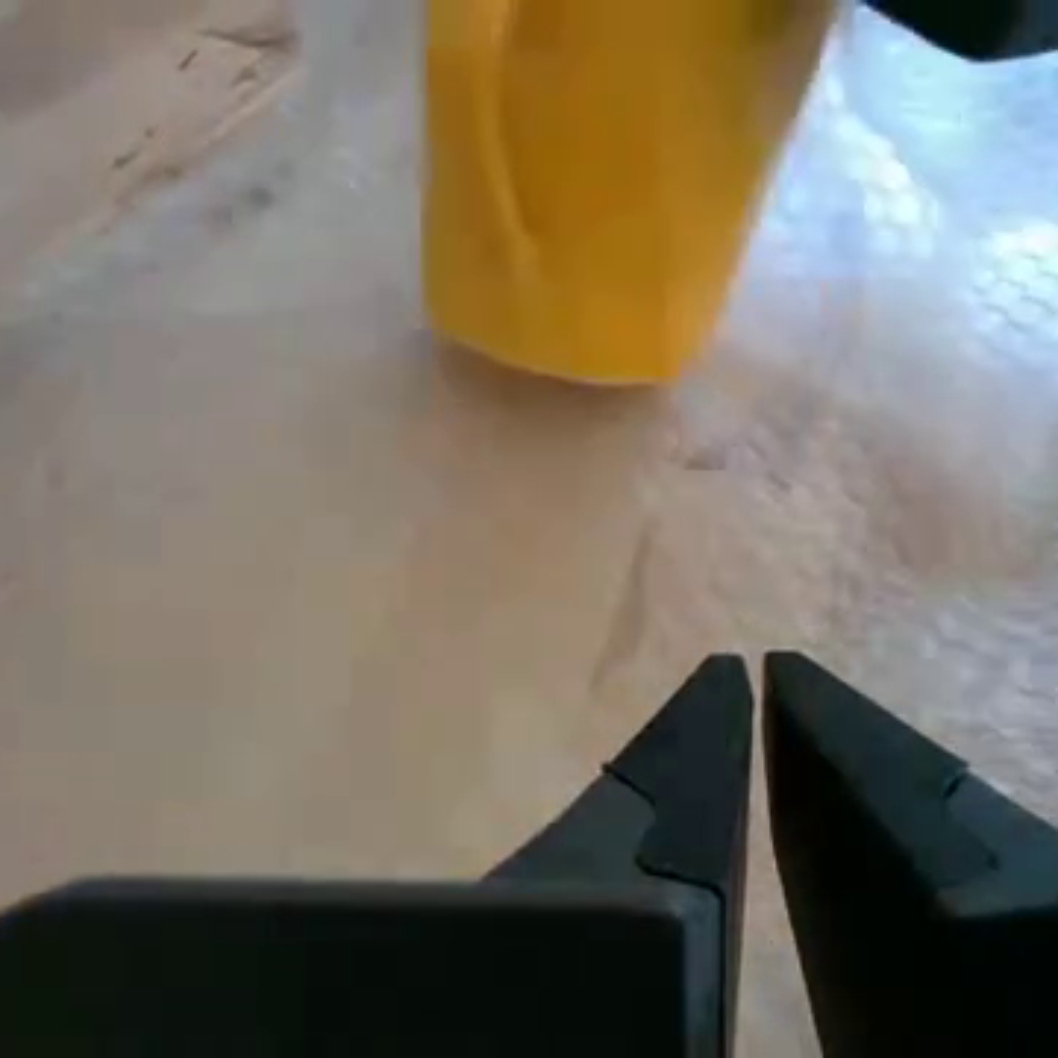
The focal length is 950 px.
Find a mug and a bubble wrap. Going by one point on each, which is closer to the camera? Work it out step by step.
Mug: at (586, 177), depth: about 20.1 cm
Bubble wrap: at (1030, 530), depth: about 23.9 cm
Compare the depths: 20.1 < 23.9
Closer: mug
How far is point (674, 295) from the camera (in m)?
0.23
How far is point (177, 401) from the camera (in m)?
0.22
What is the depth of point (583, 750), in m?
0.18
